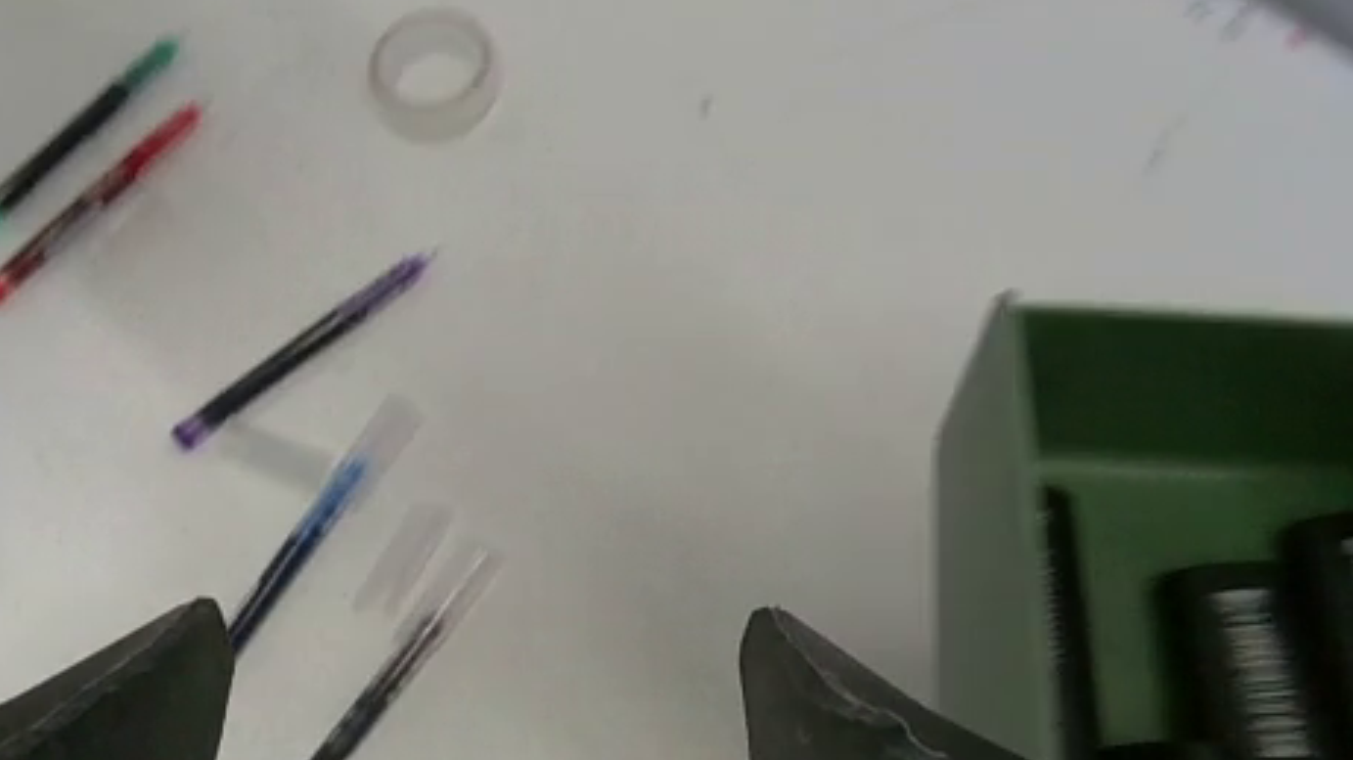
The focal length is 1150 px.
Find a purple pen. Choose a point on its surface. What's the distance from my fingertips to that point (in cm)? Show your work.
Where the fingertips would meet: pixel (483, 632), depth: about 14.9 cm
Purple pen: pixel (409, 268), depth: about 44.1 cm
Forward = object depth - fingertip depth = 44.1 - 14.9 = 29.2 cm
Right of the fingertips: about -4.1 cm
Down from the fingertips: about -10.7 cm
Straight-line distance = sqrt(forward^2 + right^2 + down^2) = sqrt(29.2^2 + (-4.1)^2 + (-10.7)^2) = 31.4 cm
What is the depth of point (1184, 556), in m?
0.232
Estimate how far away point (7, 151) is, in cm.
48.1
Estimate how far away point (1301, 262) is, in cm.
41.9
